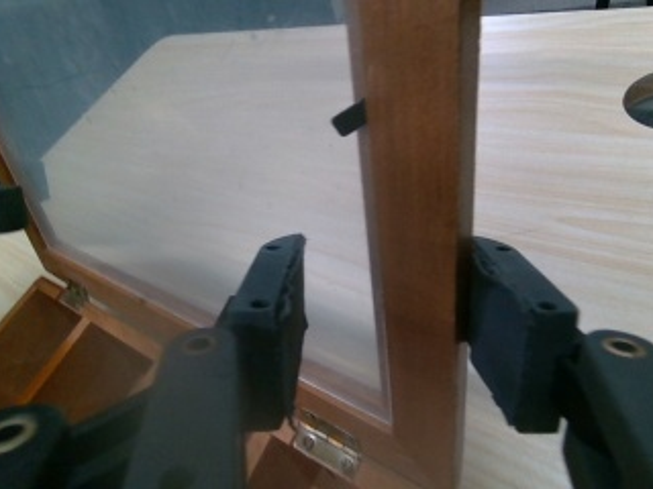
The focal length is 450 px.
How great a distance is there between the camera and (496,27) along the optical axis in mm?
320

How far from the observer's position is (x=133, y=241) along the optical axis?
0.199m

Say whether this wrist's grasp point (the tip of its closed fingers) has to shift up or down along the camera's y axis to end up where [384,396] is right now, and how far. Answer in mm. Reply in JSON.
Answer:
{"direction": "down", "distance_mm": 36}

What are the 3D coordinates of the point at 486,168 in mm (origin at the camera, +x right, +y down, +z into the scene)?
(92, -44, 251)

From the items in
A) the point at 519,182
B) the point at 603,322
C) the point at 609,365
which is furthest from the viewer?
the point at 519,182

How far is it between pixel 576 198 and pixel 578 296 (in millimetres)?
56

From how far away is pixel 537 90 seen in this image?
26.9 cm

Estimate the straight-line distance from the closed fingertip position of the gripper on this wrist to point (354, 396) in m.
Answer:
0.046

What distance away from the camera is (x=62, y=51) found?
169mm

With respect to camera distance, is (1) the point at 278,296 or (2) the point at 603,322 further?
(2) the point at 603,322

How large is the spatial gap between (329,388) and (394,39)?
105mm

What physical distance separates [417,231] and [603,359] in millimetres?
36

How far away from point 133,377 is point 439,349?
8.13 inches

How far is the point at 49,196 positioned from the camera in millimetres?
228

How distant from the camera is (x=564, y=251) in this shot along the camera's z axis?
0.205 m

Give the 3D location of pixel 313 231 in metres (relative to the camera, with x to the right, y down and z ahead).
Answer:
(-0.003, -0.003, 0.110)

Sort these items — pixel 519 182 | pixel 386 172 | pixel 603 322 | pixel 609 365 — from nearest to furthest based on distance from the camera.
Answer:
pixel 609 365 → pixel 386 172 → pixel 603 322 → pixel 519 182

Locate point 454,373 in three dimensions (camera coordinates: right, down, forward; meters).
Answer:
(0.027, 0.027, 0.092)

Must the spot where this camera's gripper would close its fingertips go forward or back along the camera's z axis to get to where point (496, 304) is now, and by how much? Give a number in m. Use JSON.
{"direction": "back", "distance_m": 0.032}

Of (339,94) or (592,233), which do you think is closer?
(339,94)

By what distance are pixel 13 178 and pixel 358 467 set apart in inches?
9.03

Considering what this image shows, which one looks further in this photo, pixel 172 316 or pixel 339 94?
pixel 172 316

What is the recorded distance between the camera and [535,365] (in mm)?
71

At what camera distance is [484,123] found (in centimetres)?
27.1

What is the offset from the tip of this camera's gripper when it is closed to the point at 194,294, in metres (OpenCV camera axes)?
(-0.068, 0.014, 0.074)

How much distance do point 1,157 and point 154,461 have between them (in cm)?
24.9

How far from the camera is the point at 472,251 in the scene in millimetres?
88
